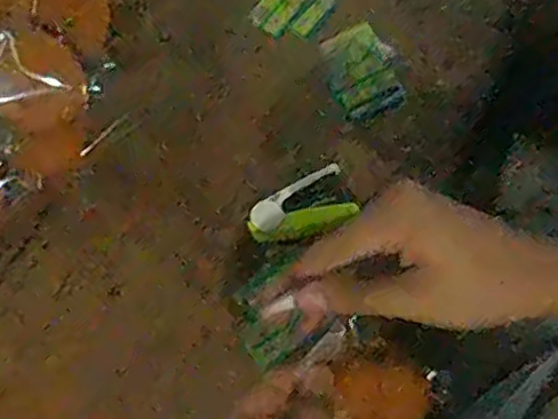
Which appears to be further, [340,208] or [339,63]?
[339,63]

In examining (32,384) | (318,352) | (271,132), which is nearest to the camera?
(318,352)

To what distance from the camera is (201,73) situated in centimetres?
60.4

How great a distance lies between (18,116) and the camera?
58.4 cm

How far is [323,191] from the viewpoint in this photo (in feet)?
1.772

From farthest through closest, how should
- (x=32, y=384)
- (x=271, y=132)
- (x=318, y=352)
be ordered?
(x=271, y=132) → (x=32, y=384) → (x=318, y=352)

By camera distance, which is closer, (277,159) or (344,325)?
(344,325)

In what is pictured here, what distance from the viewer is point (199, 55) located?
1.986 feet

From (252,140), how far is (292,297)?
25.3 cm

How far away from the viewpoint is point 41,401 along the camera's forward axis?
1.708 feet

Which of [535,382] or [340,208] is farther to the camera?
[340,208]

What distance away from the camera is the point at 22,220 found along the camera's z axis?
571 mm

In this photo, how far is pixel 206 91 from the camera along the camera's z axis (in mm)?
601

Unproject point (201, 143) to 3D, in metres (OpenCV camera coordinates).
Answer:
(-0.065, -0.056, 0.587)

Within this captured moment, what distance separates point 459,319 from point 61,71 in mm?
404

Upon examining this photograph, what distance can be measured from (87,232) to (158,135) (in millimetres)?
100

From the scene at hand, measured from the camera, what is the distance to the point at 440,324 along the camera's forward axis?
351mm

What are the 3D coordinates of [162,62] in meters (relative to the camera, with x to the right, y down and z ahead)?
(-0.101, -0.128, 0.603)

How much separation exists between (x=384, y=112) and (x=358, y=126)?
0.026m

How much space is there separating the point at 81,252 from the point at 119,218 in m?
0.041

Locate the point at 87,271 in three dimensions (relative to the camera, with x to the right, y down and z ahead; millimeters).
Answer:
(-154, 50, 562)

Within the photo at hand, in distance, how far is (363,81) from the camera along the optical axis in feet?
1.931
